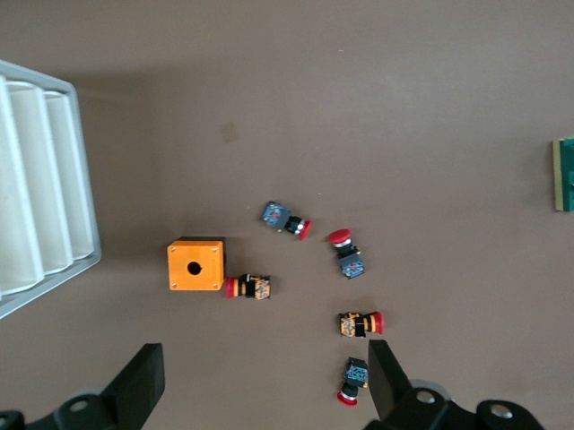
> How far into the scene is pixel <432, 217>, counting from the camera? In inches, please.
Roughly 23.1 in
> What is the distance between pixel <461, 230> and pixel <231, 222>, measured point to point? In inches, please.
Roughly 15.4 in
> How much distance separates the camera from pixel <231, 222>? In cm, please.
Roughly 57.9 cm
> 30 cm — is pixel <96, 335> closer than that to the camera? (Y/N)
N
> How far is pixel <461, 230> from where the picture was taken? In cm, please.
Roughly 59.2 cm
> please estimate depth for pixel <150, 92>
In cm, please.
Roughly 53.8 cm
